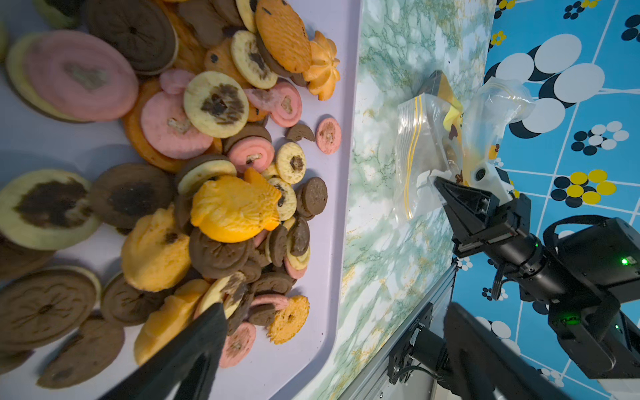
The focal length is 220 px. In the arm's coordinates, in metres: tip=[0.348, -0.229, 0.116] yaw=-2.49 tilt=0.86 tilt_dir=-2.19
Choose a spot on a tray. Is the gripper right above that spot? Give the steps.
Tray: pixel (281, 375)
Spot straight below the gripper: (248, 256)
Offset right in the picture ~ 0.038 m
Offset up in the picture ~ -0.156 m
Picture right, in the arm's axes = (cos(yaw), sin(yaw)) = (cos(-2.49), sin(-2.49)) = (-0.795, -0.606)
Picture up, in the arm's axes = (-sin(yaw), cos(yaw)) = (0.606, -0.795)
Move = offset right * picture right + offset up * picture up = 0.038 * (-0.795, -0.606) + (-0.156) * (0.606, -0.795) = (-0.125, 0.101) m
Target = tip + move = (0.348, -0.229) + (-0.125, 0.101) = (0.223, -0.128) m
Length of the move = sqrt((-0.125)**2 + 0.101**2) = 0.161 m
Lined up (within 0.02 m)? 0.161 >= 0.02, so no
